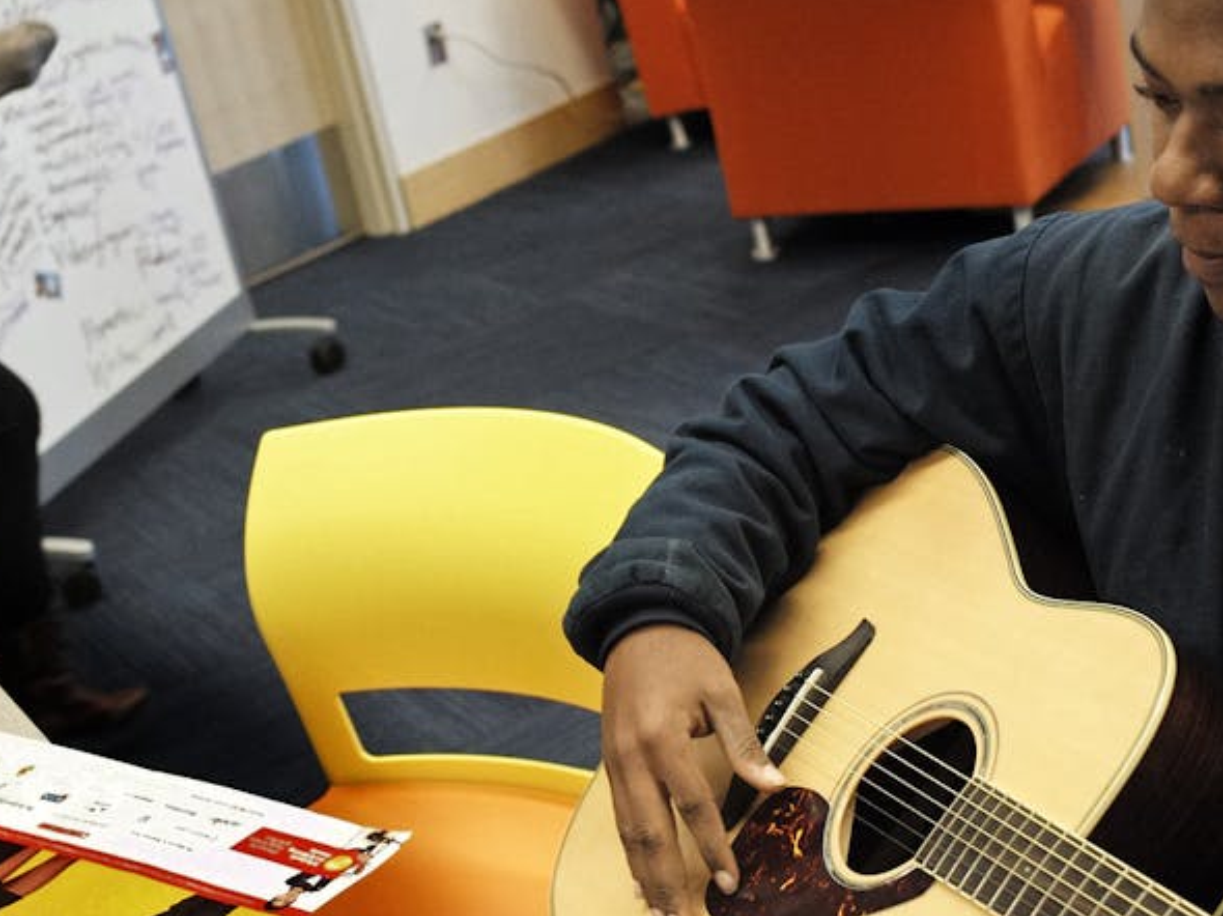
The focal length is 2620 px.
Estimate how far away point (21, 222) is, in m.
3.67
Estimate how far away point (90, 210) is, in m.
3.84
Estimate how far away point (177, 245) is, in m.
4.06
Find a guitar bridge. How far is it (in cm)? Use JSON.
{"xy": [797, 709], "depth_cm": 156.0}
